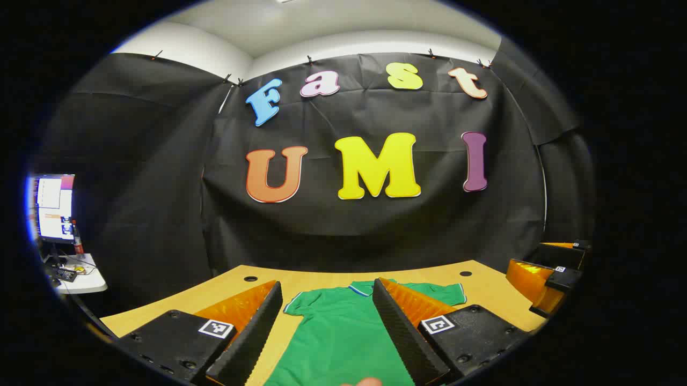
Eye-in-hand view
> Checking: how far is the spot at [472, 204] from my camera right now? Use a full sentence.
From the viewpoint of this photo, the spot at [472, 204] is 610 millimeters away.
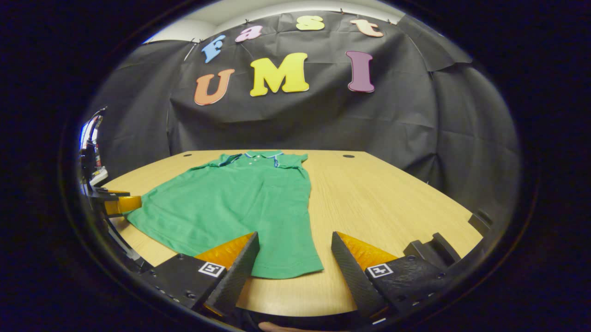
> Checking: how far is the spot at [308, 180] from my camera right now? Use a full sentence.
From the viewpoint of this photo, the spot at [308, 180] is 365 millimeters away.
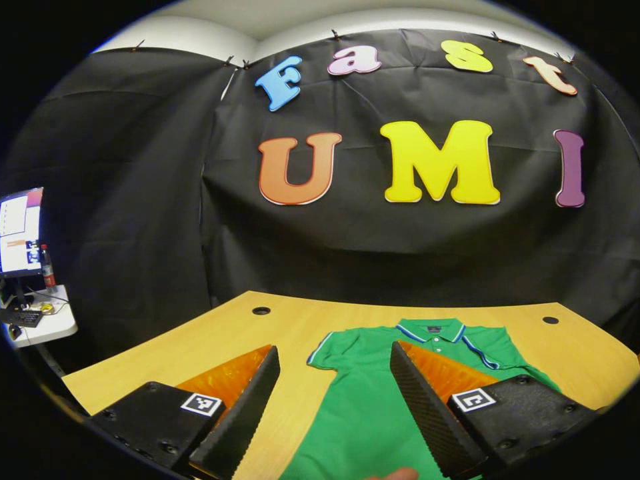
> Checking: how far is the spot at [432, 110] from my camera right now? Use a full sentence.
From the viewpoint of this photo, the spot at [432, 110] is 495 millimeters away.
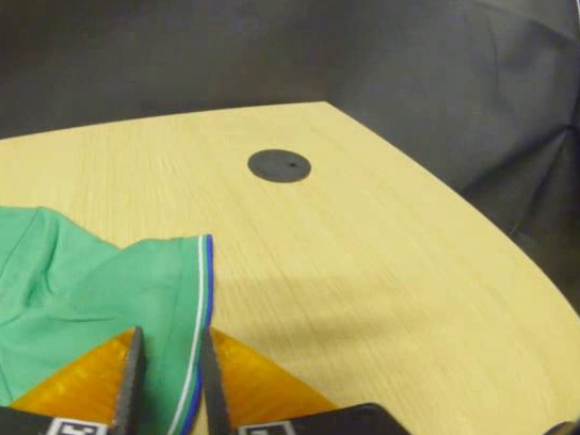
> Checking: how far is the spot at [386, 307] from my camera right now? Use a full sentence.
From the viewpoint of this photo, the spot at [386, 307] is 201 millimeters away.
